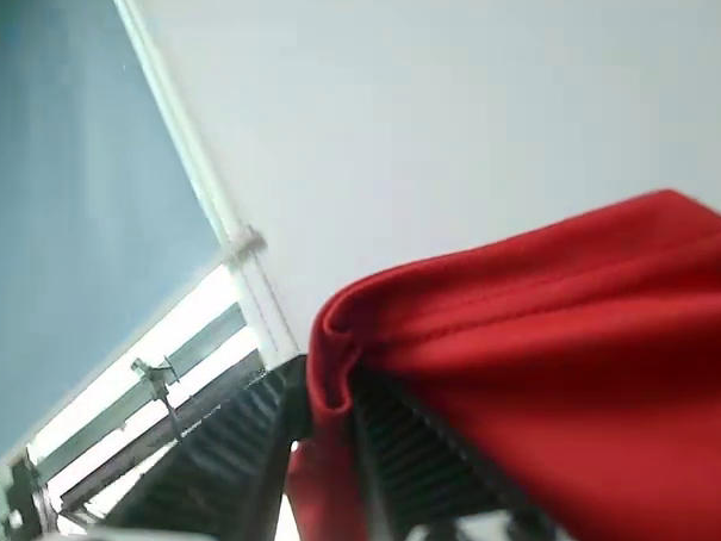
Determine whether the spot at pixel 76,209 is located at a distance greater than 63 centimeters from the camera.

yes

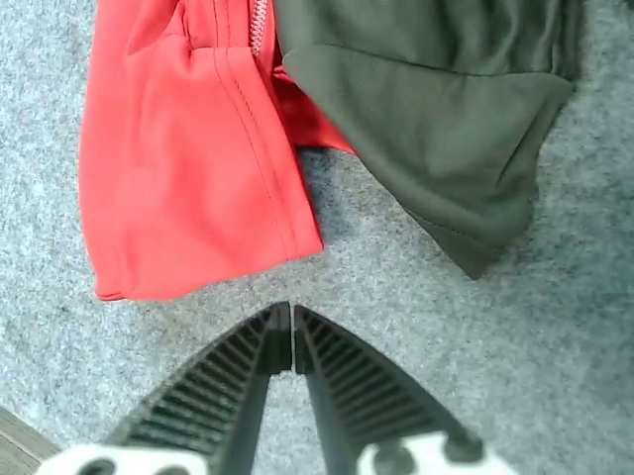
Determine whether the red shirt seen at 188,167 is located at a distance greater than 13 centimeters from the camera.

yes

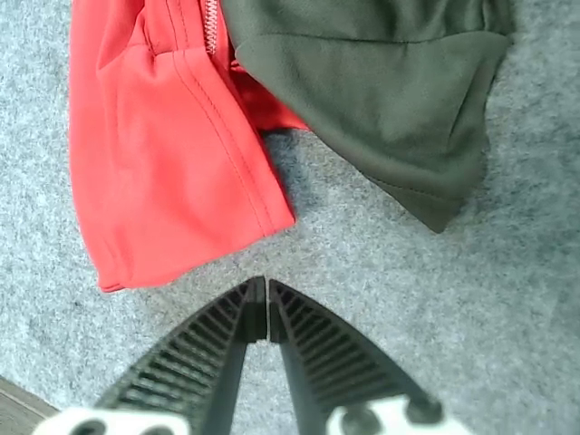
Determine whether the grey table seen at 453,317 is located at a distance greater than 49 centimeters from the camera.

no

